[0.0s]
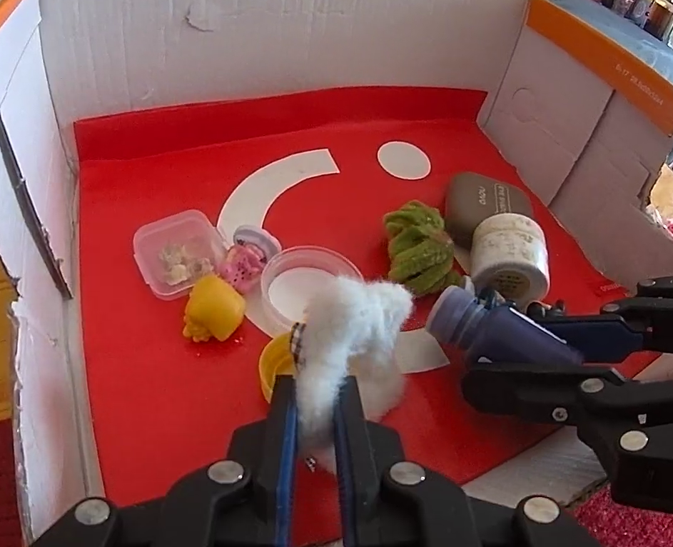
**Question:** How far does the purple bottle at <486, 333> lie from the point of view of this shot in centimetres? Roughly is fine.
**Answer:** Roughly 15 cm.

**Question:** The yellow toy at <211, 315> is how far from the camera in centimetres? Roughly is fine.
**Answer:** Roughly 15 cm.

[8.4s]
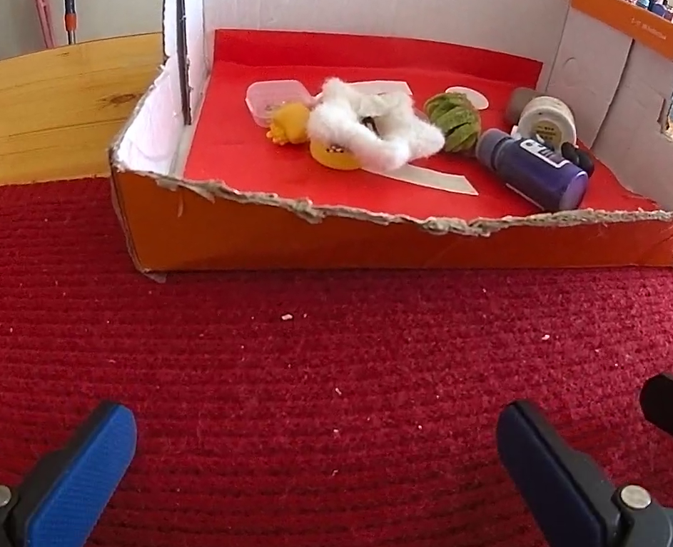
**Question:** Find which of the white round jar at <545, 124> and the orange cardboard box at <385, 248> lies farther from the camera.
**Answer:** The white round jar.

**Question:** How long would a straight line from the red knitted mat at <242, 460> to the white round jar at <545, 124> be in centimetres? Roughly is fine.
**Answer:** Roughly 23 cm.

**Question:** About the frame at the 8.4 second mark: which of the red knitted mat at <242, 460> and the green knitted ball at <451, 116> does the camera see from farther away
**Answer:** The green knitted ball.

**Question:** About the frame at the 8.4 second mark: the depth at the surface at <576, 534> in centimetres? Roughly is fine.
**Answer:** Roughly 6 cm.

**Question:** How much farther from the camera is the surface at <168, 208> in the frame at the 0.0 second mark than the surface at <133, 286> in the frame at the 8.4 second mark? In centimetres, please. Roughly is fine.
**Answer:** 5 cm.

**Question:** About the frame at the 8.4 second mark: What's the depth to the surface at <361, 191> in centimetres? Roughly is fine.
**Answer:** Roughly 19 cm.

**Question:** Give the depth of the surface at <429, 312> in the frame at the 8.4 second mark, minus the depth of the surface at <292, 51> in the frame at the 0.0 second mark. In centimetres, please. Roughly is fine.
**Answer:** -6 cm.

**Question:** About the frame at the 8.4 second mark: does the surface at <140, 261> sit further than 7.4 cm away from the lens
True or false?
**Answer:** True.

